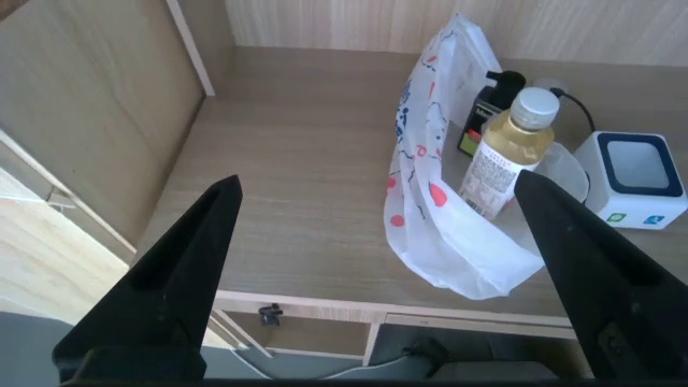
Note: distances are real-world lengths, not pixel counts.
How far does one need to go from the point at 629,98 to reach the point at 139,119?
0.768 m

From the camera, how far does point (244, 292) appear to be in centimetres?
40.6

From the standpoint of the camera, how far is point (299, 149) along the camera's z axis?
526mm

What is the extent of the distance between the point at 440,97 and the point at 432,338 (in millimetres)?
838

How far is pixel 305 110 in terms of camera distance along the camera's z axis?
0.573m

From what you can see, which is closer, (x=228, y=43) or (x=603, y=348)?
(x=603, y=348)

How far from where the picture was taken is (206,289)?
3.92 inches

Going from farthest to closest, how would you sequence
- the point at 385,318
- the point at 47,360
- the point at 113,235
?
1. the point at 47,360
2. the point at 385,318
3. the point at 113,235

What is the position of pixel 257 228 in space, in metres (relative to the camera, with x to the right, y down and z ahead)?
(-0.111, 0.036, 0.452)

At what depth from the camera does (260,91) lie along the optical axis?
597 millimetres

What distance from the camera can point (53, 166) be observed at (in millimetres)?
342

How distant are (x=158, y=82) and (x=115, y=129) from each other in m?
0.102

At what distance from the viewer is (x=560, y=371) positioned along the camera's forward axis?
0.907 m

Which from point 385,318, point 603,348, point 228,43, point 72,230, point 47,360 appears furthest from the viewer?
point 47,360

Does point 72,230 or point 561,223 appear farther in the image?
point 72,230

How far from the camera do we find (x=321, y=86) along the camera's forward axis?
60.5 cm

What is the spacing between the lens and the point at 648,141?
17.70 inches

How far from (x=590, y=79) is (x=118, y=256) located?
2.652 ft

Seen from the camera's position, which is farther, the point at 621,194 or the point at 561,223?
the point at 621,194

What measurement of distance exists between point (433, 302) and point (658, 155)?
1.132 ft

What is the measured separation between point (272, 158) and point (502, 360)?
90.4cm

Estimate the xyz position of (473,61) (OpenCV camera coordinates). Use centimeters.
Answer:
(18.7, -20.0, 50.6)

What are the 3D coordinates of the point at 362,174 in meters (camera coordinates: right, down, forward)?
(0.026, -0.036, 0.501)
